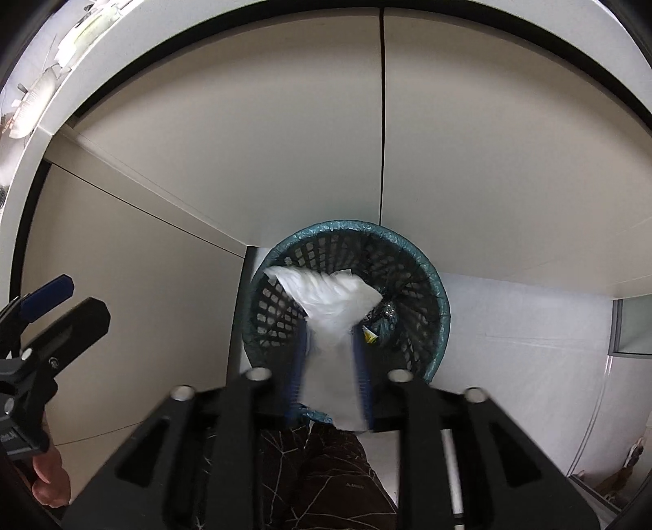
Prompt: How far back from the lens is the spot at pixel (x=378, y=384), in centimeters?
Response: Approximately 7.7 cm

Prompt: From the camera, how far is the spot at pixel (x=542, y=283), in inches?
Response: Approximately 22.2 in

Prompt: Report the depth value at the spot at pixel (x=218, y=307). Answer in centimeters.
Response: Approximately 69.4 cm

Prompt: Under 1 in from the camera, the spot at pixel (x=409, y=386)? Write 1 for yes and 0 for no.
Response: 0

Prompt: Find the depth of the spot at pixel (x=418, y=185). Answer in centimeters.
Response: Approximately 26.4 cm

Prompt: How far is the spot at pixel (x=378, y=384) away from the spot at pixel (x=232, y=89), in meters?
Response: Approximately 0.217 m

